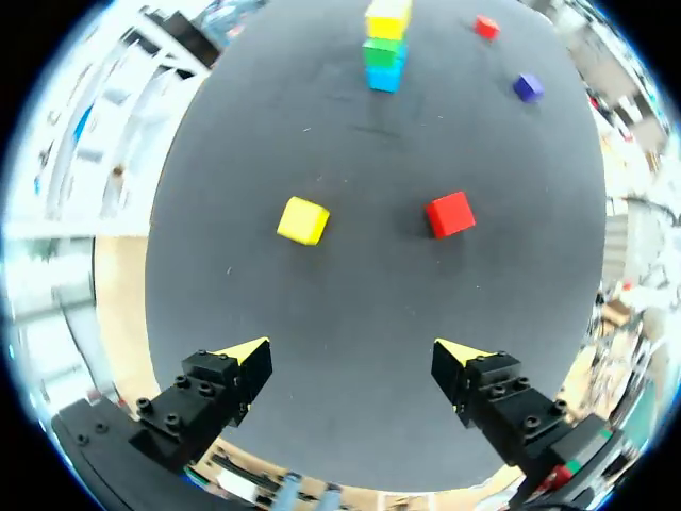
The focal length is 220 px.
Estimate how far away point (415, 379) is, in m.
0.208
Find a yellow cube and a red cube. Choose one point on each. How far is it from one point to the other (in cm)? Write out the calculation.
Yellow cube: pixel (303, 218), depth: about 18.2 cm
Red cube: pixel (450, 215), depth: about 16.7 cm
Gap in the image plane: about 12.0 cm
Depth gap = 18.2 - 16.7 = 1.5 cm
Straight-line distance = sqrt(gap in the image plane^2 + depth gap^2) = sqrt(12.0^2 + 1.5^2) = 12.1 cm
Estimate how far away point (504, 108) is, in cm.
17.5
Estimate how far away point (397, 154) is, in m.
0.198
